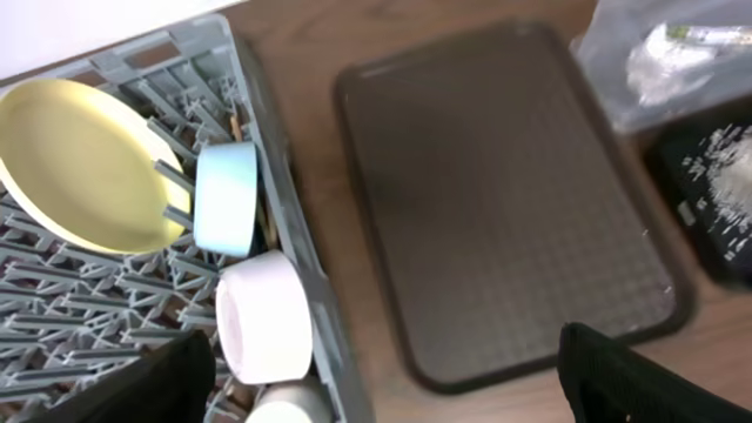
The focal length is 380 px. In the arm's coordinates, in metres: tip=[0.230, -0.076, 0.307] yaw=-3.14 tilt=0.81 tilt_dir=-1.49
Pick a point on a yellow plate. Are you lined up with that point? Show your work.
Yellow plate: pixel (82, 147)
Where the gripper would land, going straight down: (403, 350)
Error right in the image ~ -0.312 m
Error up in the image ~ 0.184 m
Image right, in the arm's axes = (cos(yaw), sin(yaw)) = (cos(-3.14), sin(-3.14)) = (-1.000, -0.002)
Image up, in the arm's axes = (-sin(yaw), cos(yaw)) = (0.002, -1.000)
Move = error right * image right + error up * image up = -0.312 * (-1.000, -0.002) + 0.184 * (0.002, -1.000) = (0.312, -0.183) m
Goal = tip + move = (0.230, -0.076) + (0.312, -0.183) = (0.542, -0.259) m
Distance to move = sqrt(0.312**2 + (-0.183)**2) = 0.362 m
Lined up (within 0.02 m)? 0.362 >= 0.02, so no
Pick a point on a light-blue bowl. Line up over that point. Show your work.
Light-blue bowl: pixel (228, 168)
Where the gripper would land, going straight down: (403, 350)
Error right in the image ~ -0.152 m
Error up in the image ~ 0.152 m
Image right, in the arm's axes = (cos(yaw), sin(yaw)) = (cos(-3.14), sin(-3.14)) = (-1.000, -0.002)
Image up, in the arm's axes = (-sin(yaw), cos(yaw)) = (0.002, -1.000)
Move = error right * image right + error up * image up = -0.152 * (-1.000, -0.002) + 0.152 * (0.002, -1.000) = (0.152, -0.152) m
Goal = tip + move = (0.230, -0.076) + (0.152, -0.152) = (0.382, -0.228) m
Distance to move = sqrt(0.152**2 + (-0.152)**2) = 0.215 m
Lined up before moving (within 0.02 m)? 0.215 >= 0.02, so no
